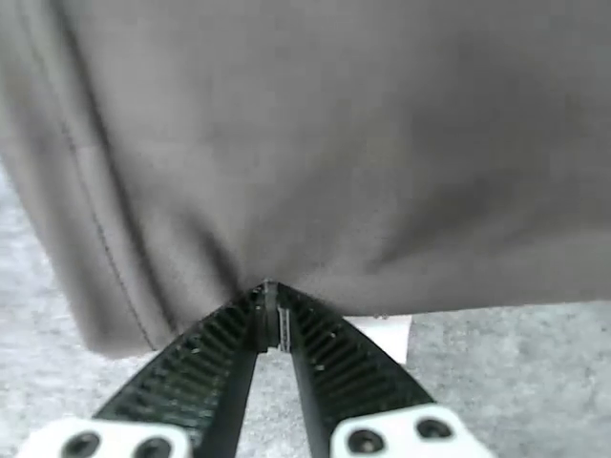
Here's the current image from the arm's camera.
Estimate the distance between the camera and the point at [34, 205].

4 inches

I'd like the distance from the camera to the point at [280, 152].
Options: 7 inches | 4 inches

4 inches

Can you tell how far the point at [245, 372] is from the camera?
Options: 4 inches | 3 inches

4 inches

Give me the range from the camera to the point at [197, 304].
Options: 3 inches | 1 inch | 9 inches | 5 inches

5 inches

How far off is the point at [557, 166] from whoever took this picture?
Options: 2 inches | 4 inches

4 inches

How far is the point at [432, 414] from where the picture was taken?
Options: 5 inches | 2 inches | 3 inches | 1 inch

3 inches

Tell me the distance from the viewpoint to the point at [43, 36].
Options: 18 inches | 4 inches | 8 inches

4 inches

